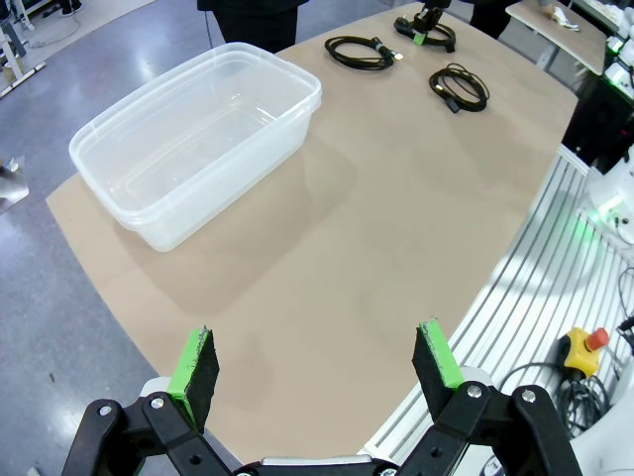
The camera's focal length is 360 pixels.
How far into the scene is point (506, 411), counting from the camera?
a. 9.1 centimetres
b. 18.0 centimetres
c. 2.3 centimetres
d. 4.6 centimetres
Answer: a
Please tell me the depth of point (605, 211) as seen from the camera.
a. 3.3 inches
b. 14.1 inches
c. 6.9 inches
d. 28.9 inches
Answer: d
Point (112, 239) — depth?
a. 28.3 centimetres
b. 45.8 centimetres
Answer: b
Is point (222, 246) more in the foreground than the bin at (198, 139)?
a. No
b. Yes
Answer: b
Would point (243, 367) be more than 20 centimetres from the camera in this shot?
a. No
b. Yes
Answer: b
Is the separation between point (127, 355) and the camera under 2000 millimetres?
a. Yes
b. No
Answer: a
